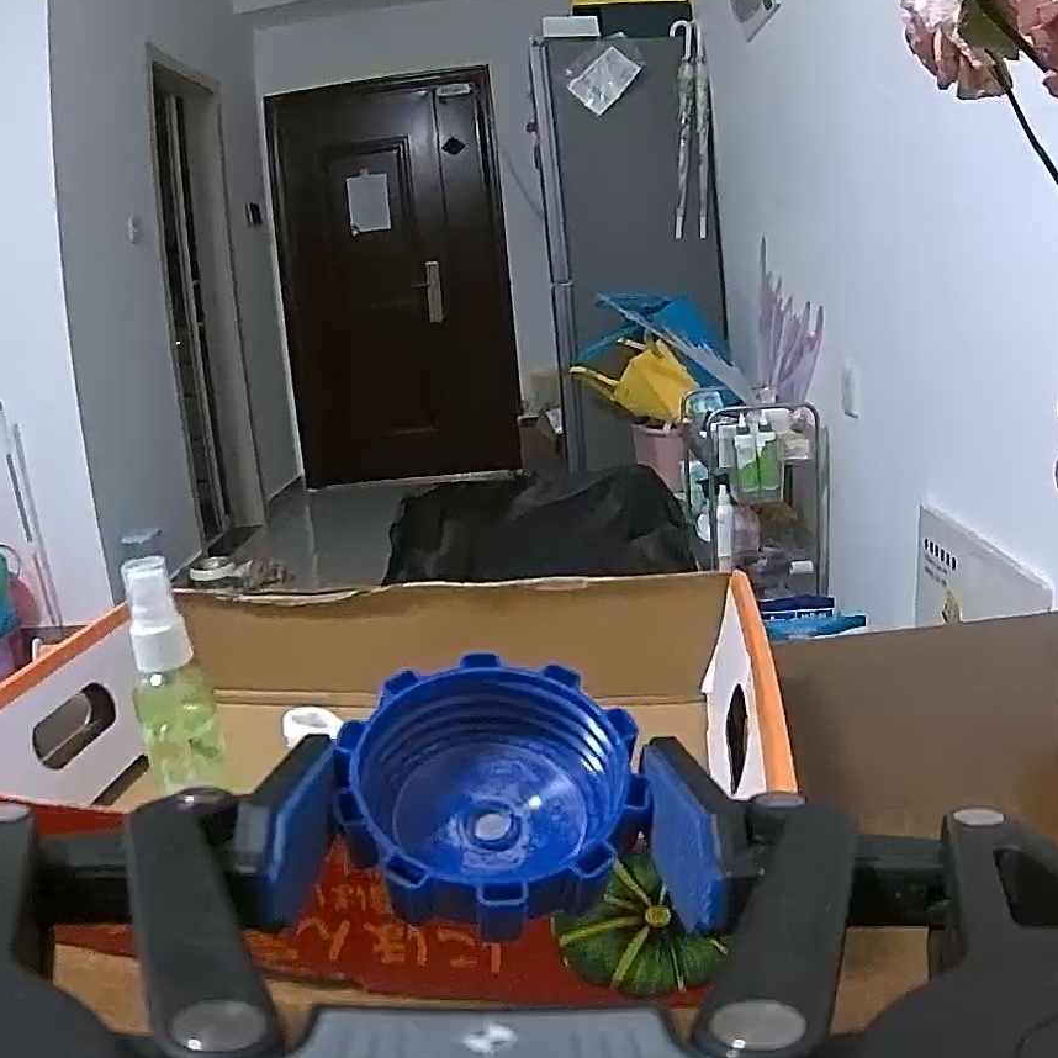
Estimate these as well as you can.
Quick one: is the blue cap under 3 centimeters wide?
No.
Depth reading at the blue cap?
Around 14.7 centimeters.
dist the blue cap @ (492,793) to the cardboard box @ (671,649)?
Around 32.4 centimeters.
